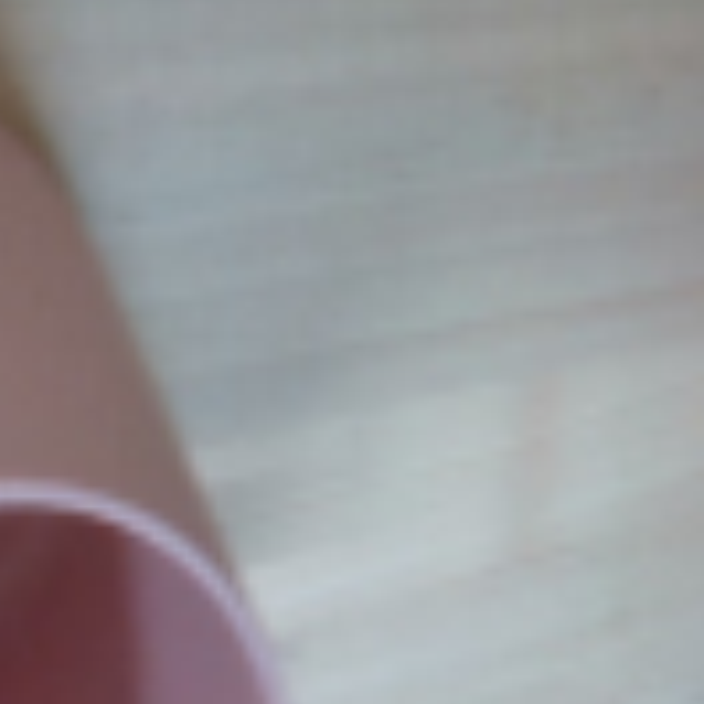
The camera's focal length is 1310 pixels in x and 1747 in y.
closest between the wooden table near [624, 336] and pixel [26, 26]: pixel [26, 26]
